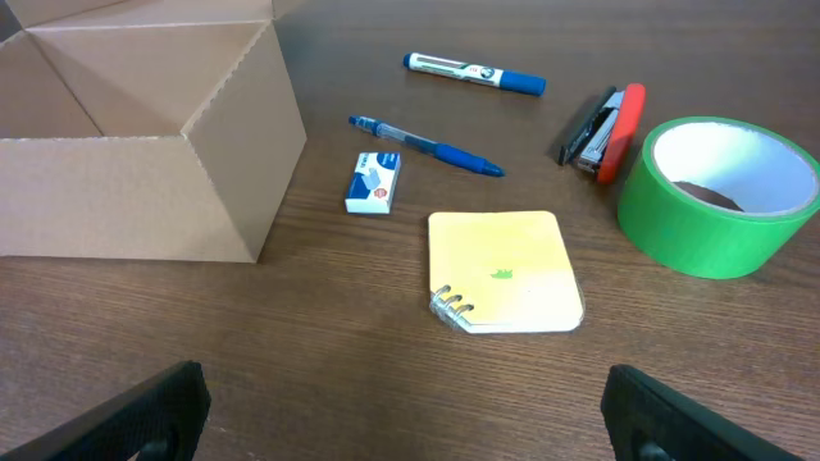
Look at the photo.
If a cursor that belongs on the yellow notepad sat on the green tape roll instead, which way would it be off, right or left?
right
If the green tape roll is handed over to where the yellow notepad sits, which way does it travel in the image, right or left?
left
